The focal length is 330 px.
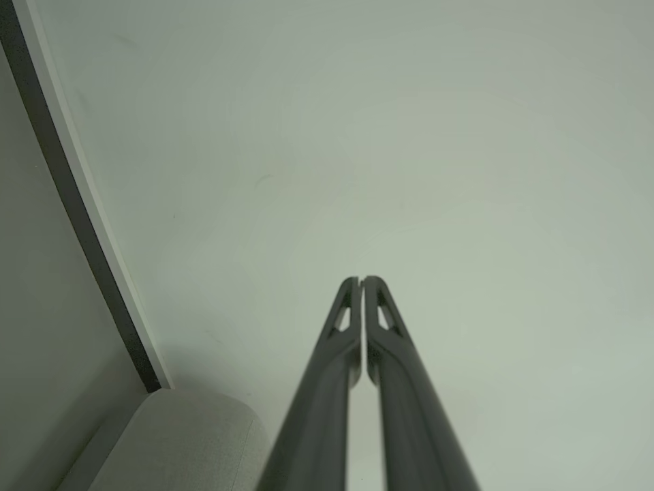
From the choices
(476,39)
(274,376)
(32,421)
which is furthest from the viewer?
(274,376)

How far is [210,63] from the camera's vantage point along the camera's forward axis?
0.505 meters

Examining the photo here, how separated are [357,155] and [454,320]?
403 mm

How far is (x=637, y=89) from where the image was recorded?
18.22 inches

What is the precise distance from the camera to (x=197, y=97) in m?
0.527

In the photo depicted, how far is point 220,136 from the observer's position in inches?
21.73

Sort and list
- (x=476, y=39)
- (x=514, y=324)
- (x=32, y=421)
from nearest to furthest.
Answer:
(x=476, y=39), (x=32, y=421), (x=514, y=324)

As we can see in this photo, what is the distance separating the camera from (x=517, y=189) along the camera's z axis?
1.805ft

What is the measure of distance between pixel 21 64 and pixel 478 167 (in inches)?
28.65

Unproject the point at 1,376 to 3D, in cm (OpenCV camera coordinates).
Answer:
(-48.6, 19.6, 50.0)

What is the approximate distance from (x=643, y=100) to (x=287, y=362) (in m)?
0.824

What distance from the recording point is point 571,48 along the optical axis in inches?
17.80

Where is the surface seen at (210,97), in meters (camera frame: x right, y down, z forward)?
(-0.177, -0.224, 0.526)

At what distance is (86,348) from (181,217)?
329 mm

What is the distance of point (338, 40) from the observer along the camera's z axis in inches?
18.81

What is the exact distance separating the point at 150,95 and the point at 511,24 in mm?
541

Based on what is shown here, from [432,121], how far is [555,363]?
24.57 inches

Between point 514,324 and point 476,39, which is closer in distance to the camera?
point 476,39

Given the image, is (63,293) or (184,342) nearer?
(63,293)

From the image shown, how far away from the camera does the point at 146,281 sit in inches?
27.51

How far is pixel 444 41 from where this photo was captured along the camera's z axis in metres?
0.467

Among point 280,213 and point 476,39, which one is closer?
point 476,39

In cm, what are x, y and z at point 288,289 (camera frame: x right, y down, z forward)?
(-7.7, 8.9, 68.0)
